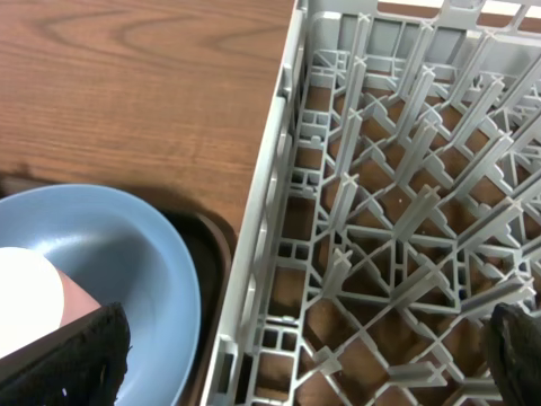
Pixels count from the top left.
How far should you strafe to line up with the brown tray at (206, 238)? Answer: Left by 3.1 inches
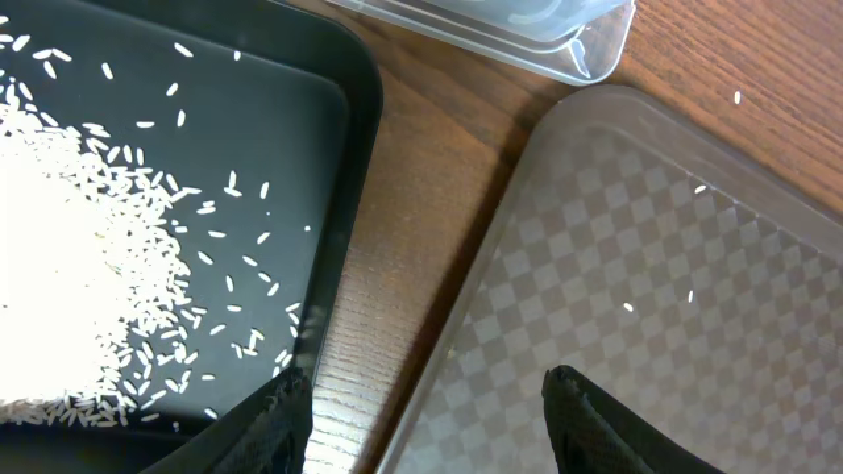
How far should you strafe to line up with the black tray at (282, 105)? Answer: Left by 2.3 inches
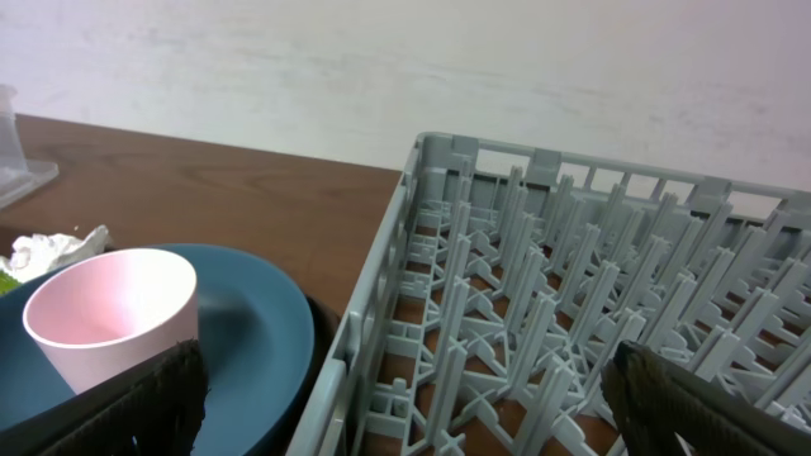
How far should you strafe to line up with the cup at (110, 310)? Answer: Left by 6.8 inches
